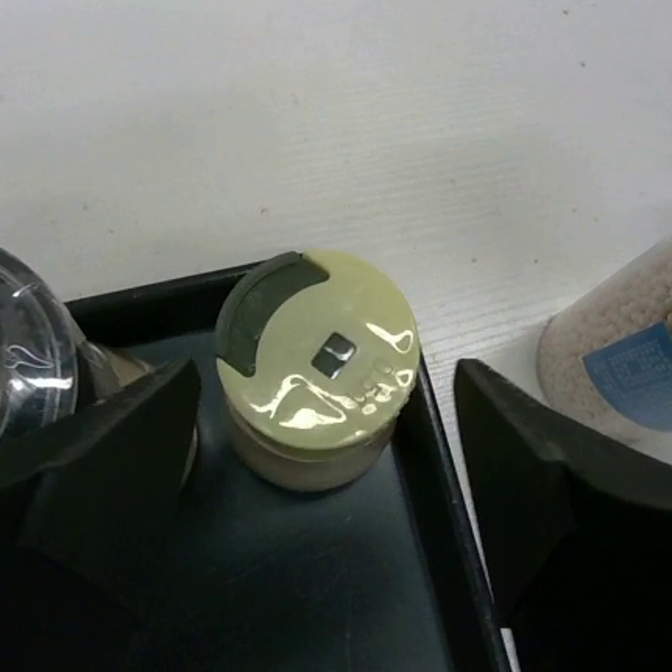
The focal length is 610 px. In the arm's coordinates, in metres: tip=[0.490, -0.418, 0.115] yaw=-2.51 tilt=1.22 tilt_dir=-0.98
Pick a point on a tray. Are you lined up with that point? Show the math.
Tray: pixel (359, 577)
Going straight down, the gripper lands at: (323, 374)
Offset right in the picture ≈ 0.020 m
Offset up in the picture ≈ -0.054 m
Picture right, in the arm's axes = (cos(yaw), sin(yaw)) = (cos(-2.51), sin(-2.51)) = (-0.807, -0.590)
Picture up, in the arm's axes = (-sin(yaw), cos(yaw)) = (0.590, -0.807)
Move = offset right · picture right + offset up · picture up = 0.020 · (-0.807, -0.590) + (-0.054) · (0.590, -0.807) = (-0.048, 0.032) m
New position = tip + move = (0.490, -0.418) + (-0.048, 0.032) = (0.442, -0.386) m
Distance to move = √((-0.048)² + 0.032²) = 0.058 m
Lined up (within 0.02 m)? 0.058 ≥ 0.02, so no
